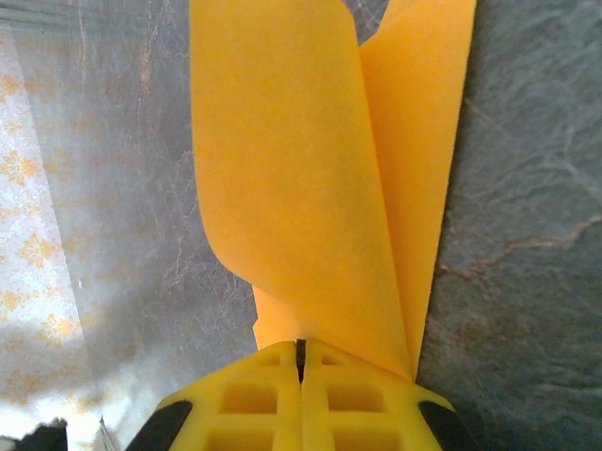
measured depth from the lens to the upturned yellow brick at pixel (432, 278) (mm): Not in view
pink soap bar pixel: No pink soap bar visible
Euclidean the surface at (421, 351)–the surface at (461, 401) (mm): 10
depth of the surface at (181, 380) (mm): 198
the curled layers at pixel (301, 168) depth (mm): 73
